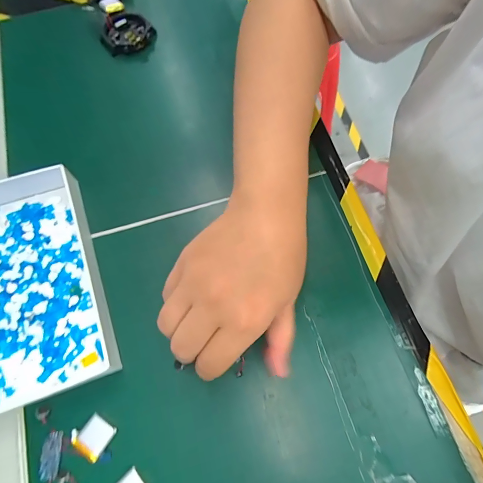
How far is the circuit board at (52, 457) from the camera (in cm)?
21.7
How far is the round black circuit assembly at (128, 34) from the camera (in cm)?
33.9
